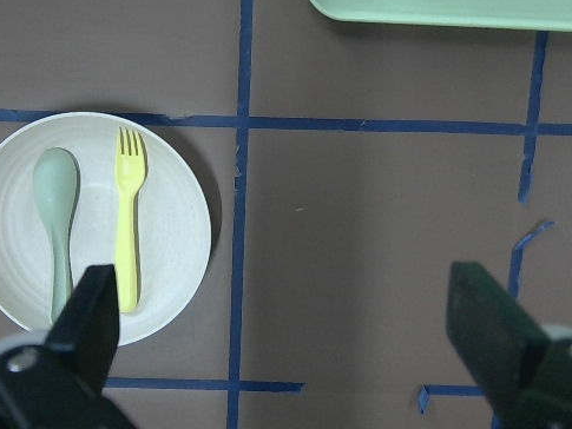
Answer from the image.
Query: Is the gap between the fingertips and the plate at (x=8, y=243) smaller than 30 in?
Result: yes
Query: distance left right from fingers to the grey-green spoon?
Result: Probably 6.8 in to the left.
Query: You're trying to reach the fork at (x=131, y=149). Move left or right?
Result: Left.
Query: i need the depth for the fork
Result: Depth: 17.9 in.
Query: how far ahead of the gripper tips is the grey-green spoon along its axis
Result: Roughly 11.4 in ahead of the tips.
